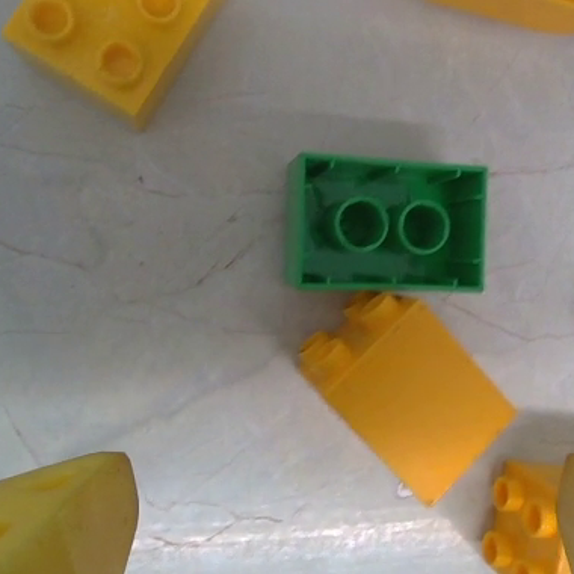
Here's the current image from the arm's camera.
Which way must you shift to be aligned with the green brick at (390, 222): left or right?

Right.

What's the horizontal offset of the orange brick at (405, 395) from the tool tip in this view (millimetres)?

13 mm to the right.

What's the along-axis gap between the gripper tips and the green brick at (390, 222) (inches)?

Around 2.7 in.

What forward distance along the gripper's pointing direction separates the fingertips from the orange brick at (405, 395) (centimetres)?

Around 4.0 cm.

